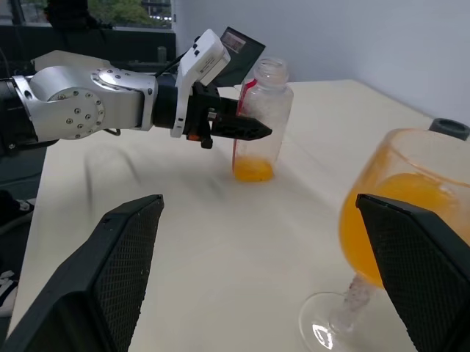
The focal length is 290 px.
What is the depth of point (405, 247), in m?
0.077
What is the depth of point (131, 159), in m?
0.399
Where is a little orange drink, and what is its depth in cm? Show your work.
Position in the image: (253, 169)
Edge pixels: (232, 167), (273, 170)
Apparent size = √((273 − 232)² + (170 − 167)²) = 41 px
Real size ≈ 5.7 cm
Depth = focal length × real size ÷ apparent size = 290 × 5.7 ÷ 41 = 40.3 cm
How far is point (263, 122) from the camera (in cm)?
35.7
